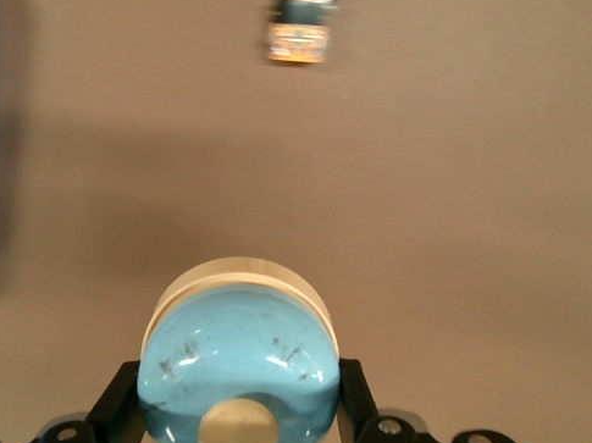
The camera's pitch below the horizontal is 74°.
